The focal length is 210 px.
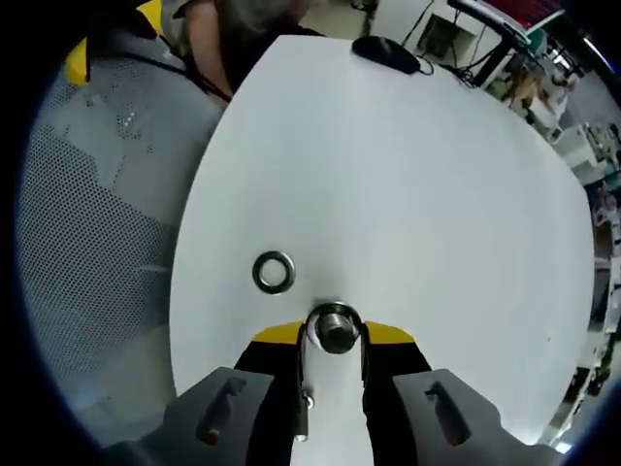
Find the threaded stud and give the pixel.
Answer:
(336, 328)

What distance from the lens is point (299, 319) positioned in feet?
0.526

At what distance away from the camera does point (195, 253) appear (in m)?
0.165

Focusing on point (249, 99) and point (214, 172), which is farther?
point (249, 99)

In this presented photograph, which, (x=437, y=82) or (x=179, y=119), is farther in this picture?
(x=437, y=82)

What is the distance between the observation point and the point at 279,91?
0.207m

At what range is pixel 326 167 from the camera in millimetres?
188

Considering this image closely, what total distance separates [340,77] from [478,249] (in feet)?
0.907

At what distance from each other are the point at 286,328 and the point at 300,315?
0.068 metres

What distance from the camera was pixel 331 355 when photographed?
0.508 ft

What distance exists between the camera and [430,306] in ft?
0.552

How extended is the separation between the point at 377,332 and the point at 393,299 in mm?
83

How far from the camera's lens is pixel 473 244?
18.4cm

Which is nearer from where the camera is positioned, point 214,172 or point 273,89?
point 214,172

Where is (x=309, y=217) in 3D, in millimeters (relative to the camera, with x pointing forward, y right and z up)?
(177, -12, 14)

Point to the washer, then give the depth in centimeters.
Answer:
(274, 272), 16.6 centimeters

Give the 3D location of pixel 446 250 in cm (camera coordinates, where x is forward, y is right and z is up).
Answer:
(18.0, 12.4, -1.7)

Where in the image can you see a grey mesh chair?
(97, 243)

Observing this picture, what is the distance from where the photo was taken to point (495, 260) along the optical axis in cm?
18.3

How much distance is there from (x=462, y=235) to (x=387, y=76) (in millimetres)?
243
